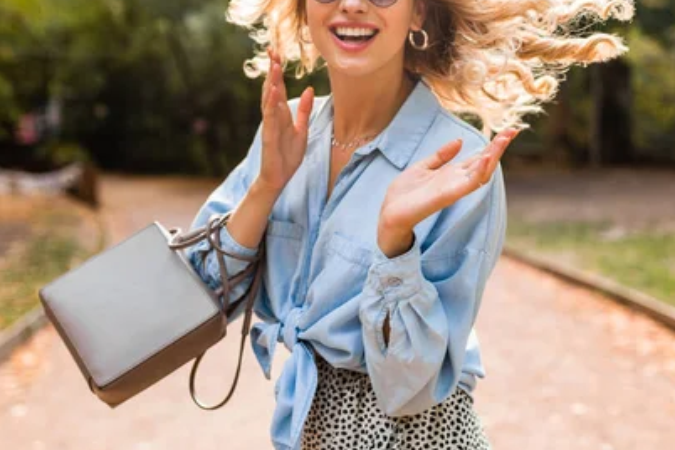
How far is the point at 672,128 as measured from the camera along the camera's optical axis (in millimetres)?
28219

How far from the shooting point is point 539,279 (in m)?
10.8

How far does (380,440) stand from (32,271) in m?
10.5

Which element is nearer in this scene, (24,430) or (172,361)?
(172,361)

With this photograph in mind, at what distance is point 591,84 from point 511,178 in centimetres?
366

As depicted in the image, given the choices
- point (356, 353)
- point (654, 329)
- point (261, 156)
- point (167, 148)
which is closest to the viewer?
point (356, 353)

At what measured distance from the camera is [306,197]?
6.76 ft

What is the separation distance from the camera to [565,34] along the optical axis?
2362mm

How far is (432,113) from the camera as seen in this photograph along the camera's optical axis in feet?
6.51

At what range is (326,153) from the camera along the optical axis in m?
2.06

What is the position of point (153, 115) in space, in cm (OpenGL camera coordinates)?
(-704, 422, -3555)

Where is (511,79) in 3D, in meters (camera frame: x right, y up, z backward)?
(0.42, 0.35, -2.18)

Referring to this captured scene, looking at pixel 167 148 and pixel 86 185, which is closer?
pixel 86 185

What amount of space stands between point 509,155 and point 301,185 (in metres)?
24.1

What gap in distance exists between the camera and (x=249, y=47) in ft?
74.2

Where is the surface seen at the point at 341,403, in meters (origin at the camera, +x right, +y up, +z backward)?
(0.01, -0.37, -1.91)

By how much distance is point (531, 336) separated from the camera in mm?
7920

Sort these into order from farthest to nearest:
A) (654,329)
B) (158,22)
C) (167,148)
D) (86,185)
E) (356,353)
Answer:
(167,148)
(158,22)
(86,185)
(654,329)
(356,353)

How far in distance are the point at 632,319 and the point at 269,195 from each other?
6.97 metres

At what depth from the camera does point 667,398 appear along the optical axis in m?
6.00

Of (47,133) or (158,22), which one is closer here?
(158,22)

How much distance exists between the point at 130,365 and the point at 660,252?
33.9ft

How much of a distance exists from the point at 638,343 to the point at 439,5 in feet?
20.0
